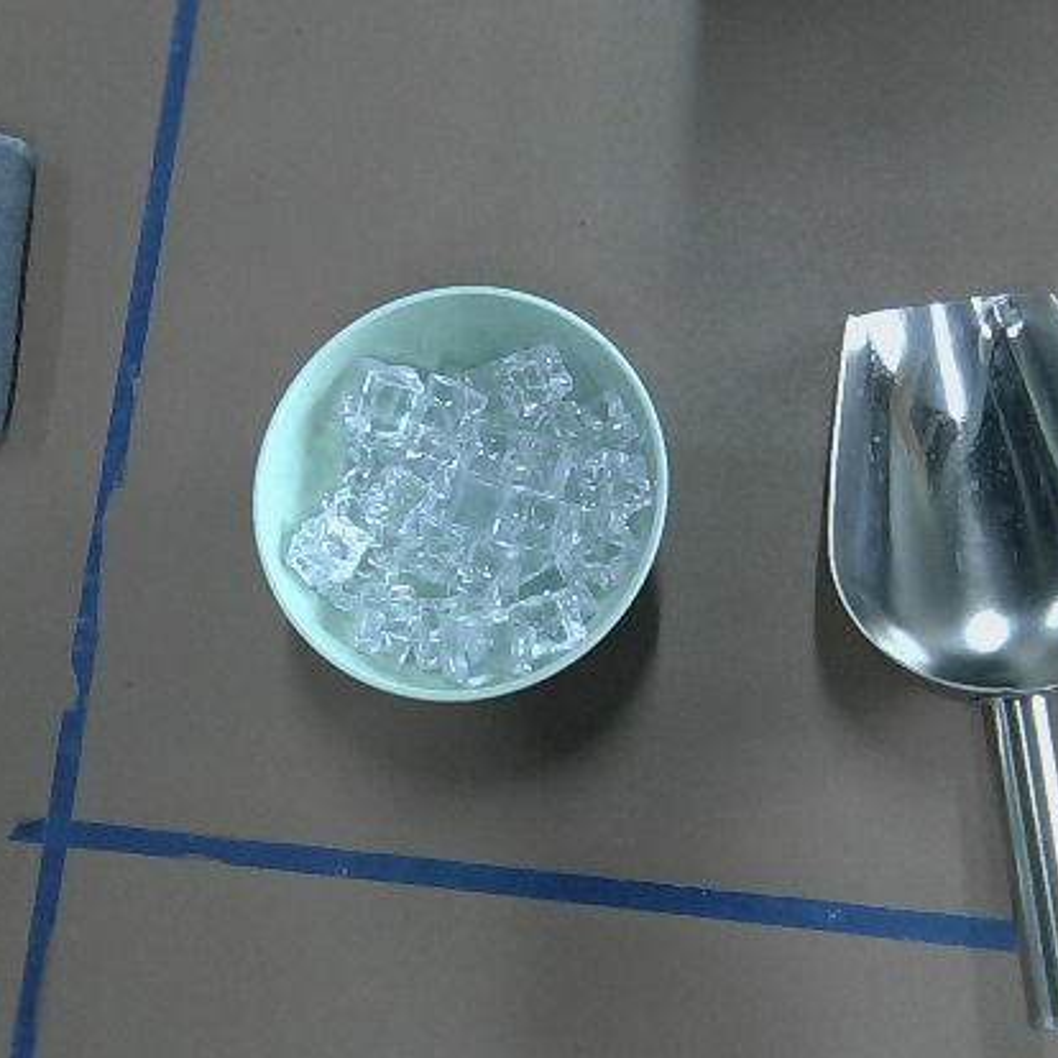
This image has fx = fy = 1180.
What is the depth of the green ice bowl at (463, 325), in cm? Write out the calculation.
True size ≈ 13.5 cm
Opposite edges: (254, 494), (665, 494)
Size in pixels = 665 − 254 = 411 px
Depth = focal length × true size / size in pixels = 1180 × 13.5 / 411 = 38.8 cm
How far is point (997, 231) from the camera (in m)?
0.416
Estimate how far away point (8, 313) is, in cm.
46.6
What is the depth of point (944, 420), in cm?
39.2
